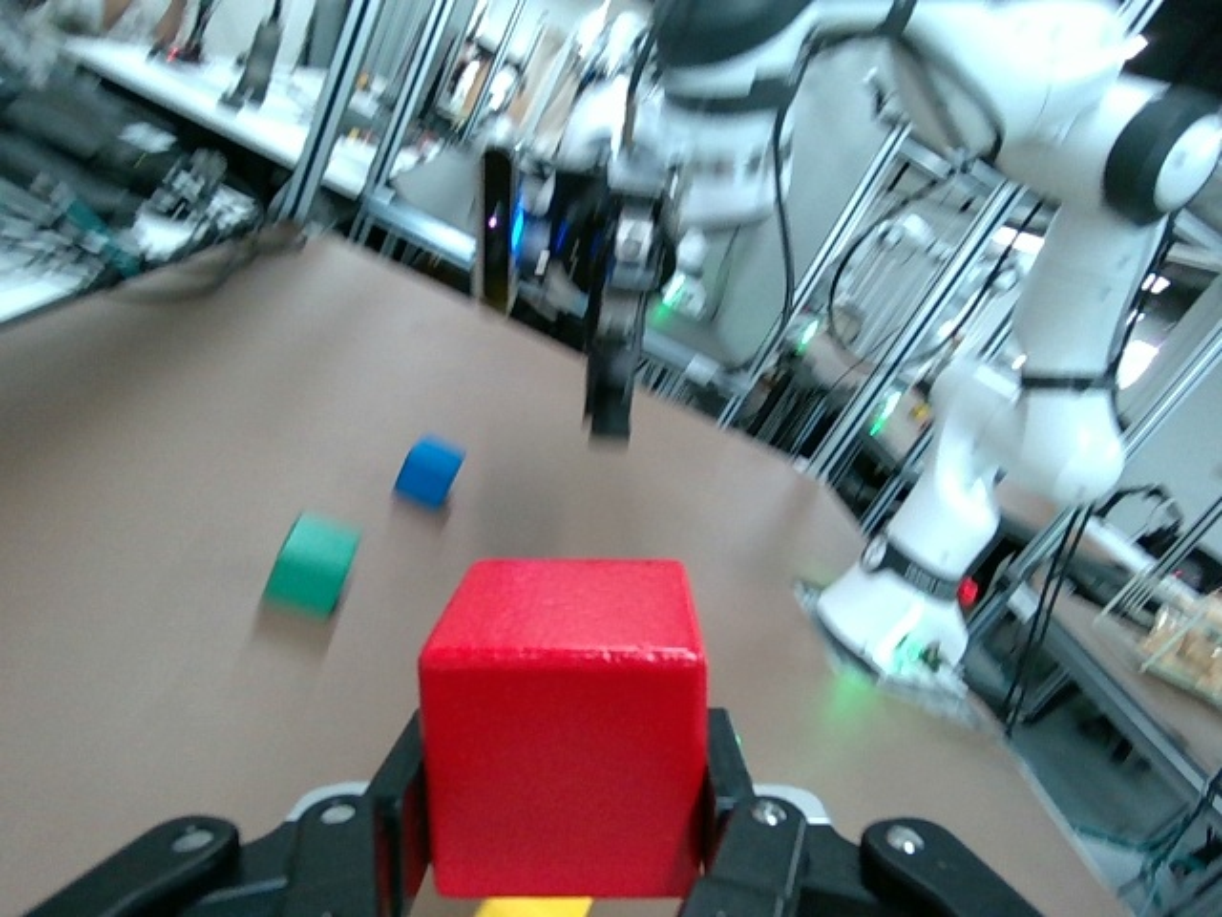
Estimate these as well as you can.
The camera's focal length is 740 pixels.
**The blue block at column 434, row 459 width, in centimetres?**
Approximately 5.2 centimetres.

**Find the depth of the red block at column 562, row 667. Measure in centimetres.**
Approximately 12.4 centimetres.

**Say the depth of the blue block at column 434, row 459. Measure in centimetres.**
Approximately 76.5 centimetres.

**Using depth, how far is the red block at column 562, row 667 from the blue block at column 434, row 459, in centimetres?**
Approximately 66.7 centimetres.

